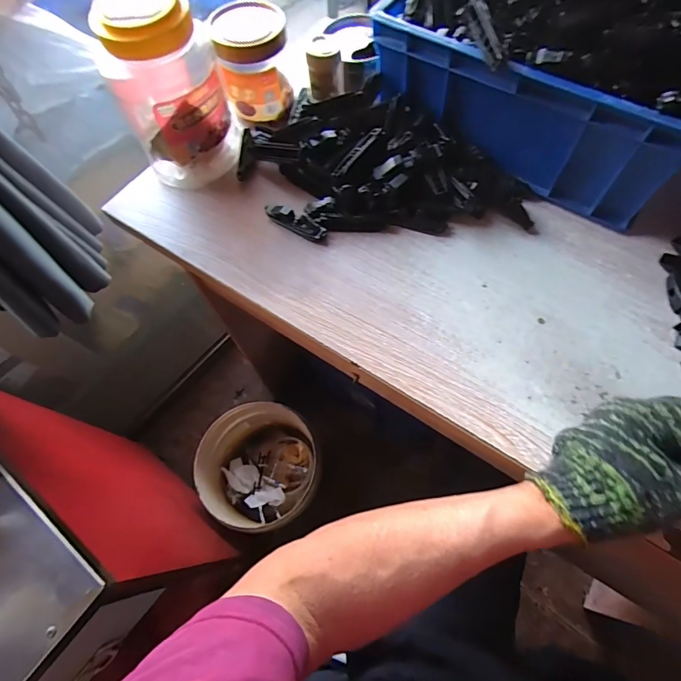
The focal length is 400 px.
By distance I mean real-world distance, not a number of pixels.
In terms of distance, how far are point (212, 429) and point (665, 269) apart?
2.740 ft

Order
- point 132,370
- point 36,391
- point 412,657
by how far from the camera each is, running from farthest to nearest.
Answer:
point 132,370, point 36,391, point 412,657

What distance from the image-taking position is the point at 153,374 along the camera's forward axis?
4.346 feet

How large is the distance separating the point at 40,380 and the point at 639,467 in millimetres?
1181

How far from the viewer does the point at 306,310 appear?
1.378 feet

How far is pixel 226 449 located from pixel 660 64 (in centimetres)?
97.5

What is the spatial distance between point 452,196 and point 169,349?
114.8 centimetres

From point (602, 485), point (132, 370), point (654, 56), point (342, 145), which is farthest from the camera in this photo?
point (132, 370)

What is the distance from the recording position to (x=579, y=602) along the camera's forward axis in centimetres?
91.1

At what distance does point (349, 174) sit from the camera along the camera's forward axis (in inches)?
17.32

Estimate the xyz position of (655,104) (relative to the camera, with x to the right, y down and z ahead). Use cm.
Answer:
(26.2, -19.7, 33.0)

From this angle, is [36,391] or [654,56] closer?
[654,56]

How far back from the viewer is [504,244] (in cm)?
43.6

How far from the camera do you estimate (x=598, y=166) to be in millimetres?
395

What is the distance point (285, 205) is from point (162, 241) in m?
0.15

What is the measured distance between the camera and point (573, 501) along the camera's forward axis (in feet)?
0.90

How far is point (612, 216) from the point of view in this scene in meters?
0.43

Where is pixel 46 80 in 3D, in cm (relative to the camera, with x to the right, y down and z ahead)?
(-56.4, -49.9, 79.4)

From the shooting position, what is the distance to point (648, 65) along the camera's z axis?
0.33 meters

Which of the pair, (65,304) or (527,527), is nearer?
(527,527)

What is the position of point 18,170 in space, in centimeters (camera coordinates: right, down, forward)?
(-37.2, -19.8, 48.0)

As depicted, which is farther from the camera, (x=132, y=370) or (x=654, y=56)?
(x=132, y=370)

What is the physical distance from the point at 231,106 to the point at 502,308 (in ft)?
1.36
